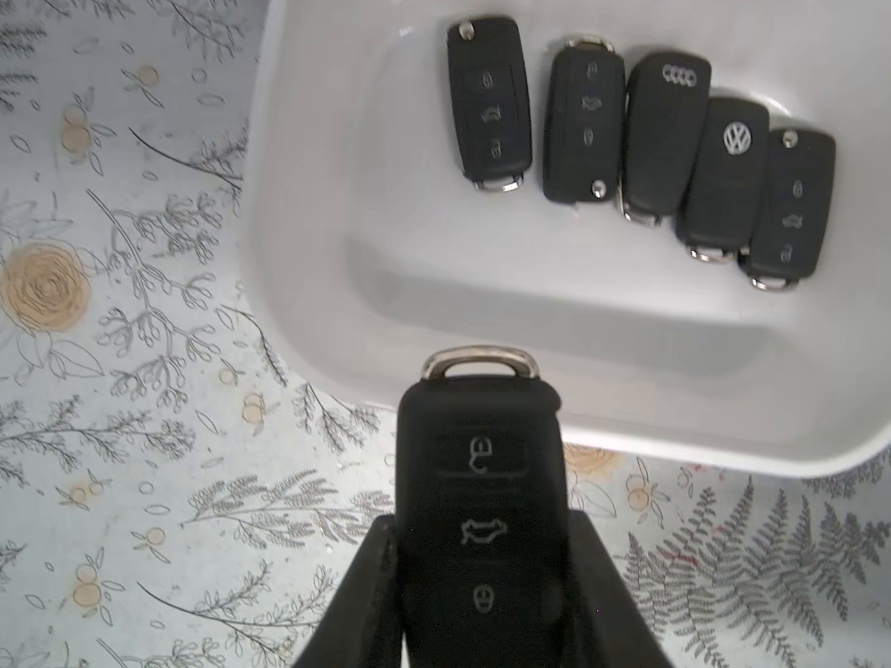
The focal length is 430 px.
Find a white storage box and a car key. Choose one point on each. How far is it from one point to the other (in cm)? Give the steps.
White storage box: at (397, 265), depth ≈ 20.3 cm
Car key: at (491, 111), depth ≈ 18.3 cm
Gap across the image ≈ 7.4 cm
Depth gap = 20.3 - 18.3 = 2.0 cm
Distance = √(gap across the image² + depth gap²) = √(7.4² + 2.0²) = 7.7 cm
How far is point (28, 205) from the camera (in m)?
0.197
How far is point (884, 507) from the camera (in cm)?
22.5
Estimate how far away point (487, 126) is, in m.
0.184
